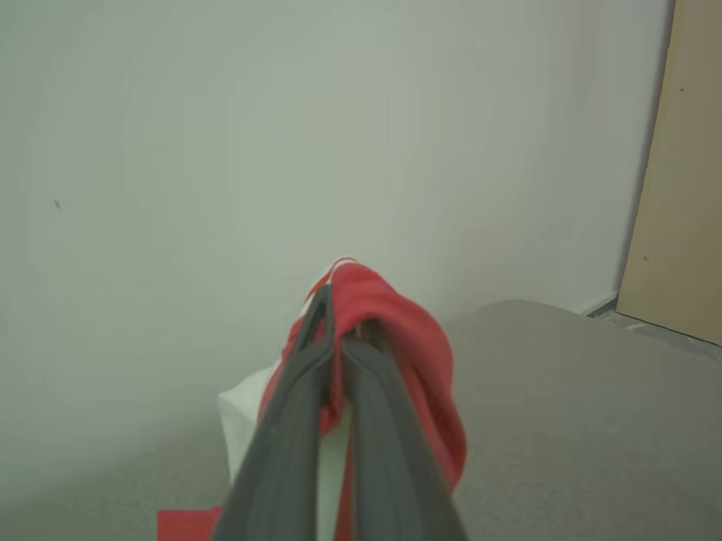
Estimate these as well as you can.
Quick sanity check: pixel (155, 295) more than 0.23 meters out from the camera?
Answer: yes
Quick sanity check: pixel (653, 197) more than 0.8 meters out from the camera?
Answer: yes
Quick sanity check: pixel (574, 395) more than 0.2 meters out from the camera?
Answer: yes
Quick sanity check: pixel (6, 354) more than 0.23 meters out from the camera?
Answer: yes
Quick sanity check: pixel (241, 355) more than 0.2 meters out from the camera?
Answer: yes
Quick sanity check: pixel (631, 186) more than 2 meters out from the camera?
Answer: no
